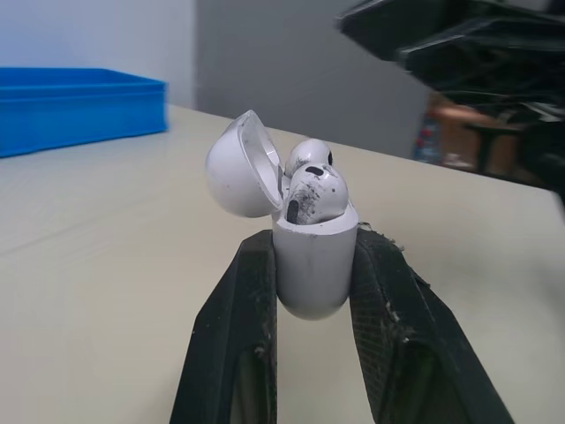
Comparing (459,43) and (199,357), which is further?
(459,43)

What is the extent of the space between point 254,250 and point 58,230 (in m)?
0.281

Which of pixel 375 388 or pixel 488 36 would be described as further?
pixel 488 36

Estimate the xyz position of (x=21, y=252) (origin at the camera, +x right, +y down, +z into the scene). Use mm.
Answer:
(-196, 28, 259)

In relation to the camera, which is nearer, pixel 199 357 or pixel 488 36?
pixel 199 357

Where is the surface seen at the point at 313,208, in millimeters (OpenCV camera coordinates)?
(7, -1, 75)

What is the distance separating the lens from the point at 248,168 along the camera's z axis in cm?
7.3

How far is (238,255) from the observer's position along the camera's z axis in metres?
0.077

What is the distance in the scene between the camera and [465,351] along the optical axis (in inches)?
2.29

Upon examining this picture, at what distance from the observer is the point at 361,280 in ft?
0.248

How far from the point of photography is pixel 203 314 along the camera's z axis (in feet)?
0.215

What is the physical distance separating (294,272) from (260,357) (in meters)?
0.023

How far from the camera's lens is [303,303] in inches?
3.18

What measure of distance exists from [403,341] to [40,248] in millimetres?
293

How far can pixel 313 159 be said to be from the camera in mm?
91

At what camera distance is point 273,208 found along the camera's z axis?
0.077 m
